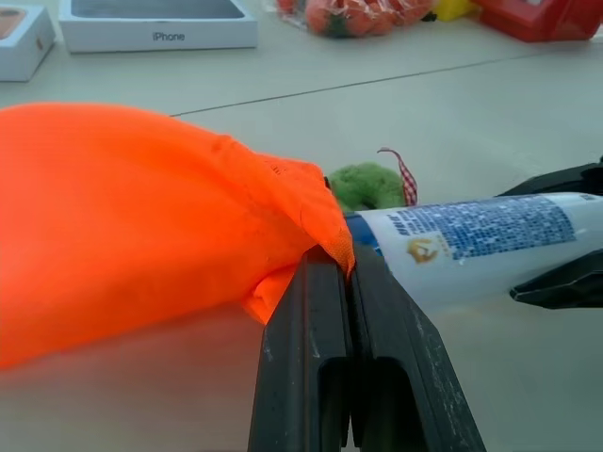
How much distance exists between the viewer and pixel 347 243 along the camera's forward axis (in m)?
0.082

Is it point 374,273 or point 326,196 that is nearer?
point 374,273

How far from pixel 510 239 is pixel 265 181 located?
9.5 centimetres

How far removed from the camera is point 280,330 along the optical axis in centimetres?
6.6

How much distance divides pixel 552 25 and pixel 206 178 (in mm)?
599

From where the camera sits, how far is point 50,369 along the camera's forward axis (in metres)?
0.137

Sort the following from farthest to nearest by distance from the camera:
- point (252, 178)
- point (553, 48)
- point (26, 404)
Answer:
1. point (553, 48)
2. point (26, 404)
3. point (252, 178)

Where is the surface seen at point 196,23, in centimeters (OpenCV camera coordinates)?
(-10.3, -20.0, 36.1)

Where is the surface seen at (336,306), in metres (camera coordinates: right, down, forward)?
(0.007, 0.015, 0.069)

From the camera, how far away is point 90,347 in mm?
141

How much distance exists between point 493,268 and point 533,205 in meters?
0.034

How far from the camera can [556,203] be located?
0.479 feet

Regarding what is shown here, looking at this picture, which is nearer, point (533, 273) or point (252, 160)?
point (252, 160)

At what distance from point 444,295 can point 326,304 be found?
0.263 ft

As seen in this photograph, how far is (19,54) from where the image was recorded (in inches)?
11.16

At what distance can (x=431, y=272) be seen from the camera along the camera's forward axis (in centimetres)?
12.9

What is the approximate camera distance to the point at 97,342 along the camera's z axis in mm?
142

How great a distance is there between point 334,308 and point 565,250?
0.386 feet

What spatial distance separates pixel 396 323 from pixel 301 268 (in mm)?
23

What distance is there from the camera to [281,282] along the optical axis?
11.0 centimetres

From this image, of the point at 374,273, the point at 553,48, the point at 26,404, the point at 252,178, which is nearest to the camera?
the point at 374,273

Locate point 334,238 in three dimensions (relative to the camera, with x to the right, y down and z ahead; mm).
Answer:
(7, 2, 81)
